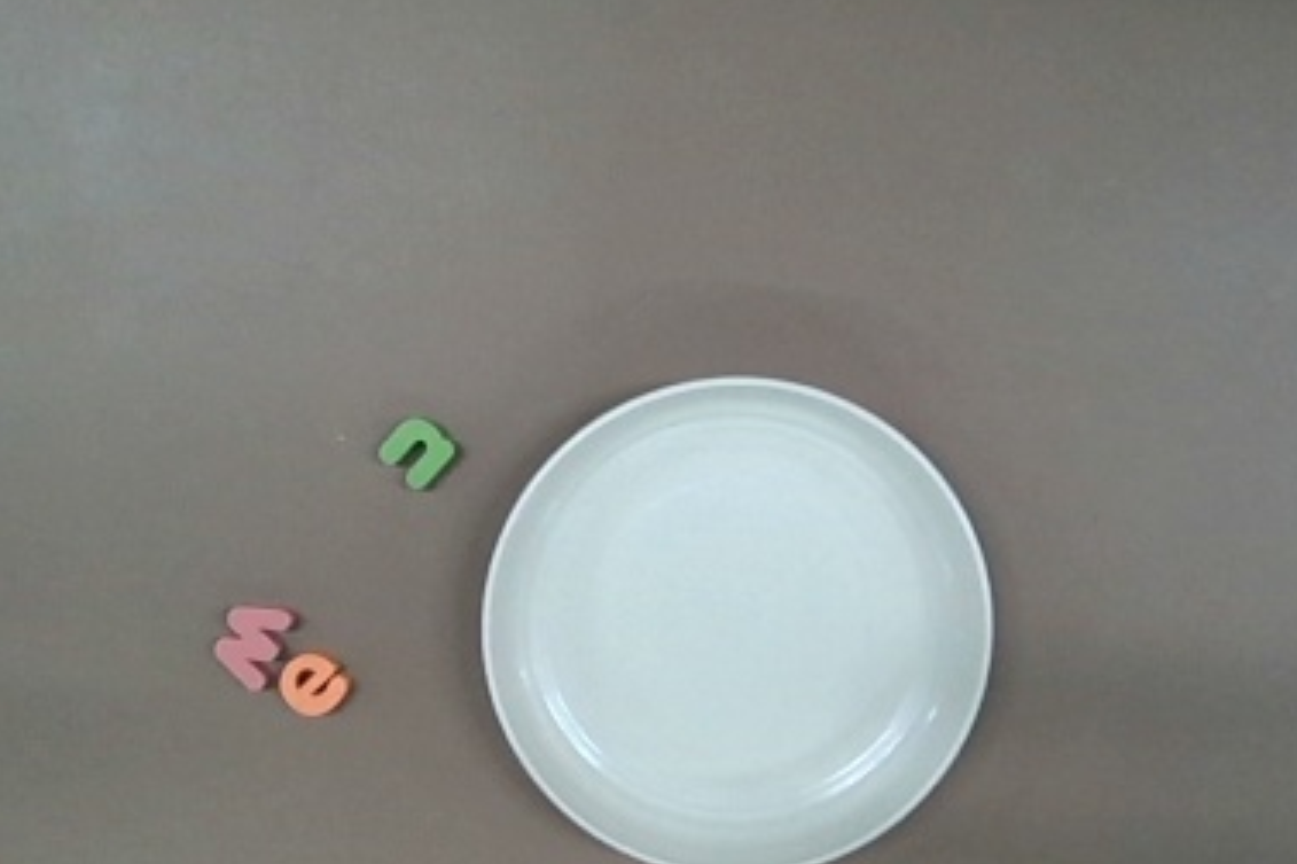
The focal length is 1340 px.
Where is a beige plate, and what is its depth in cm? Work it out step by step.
Position in the image: (734, 621)
Edges: (483, 628), (992, 628)
Apparent size = 992 - 483 = 509 px
Real size ≈ 19.9 cm
Depth = focal length · real size / apparent size = 1340 · 19.9 / 509 = 52.4 cm
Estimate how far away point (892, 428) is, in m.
0.53
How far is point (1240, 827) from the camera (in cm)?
55.2
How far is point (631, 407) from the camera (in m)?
0.51
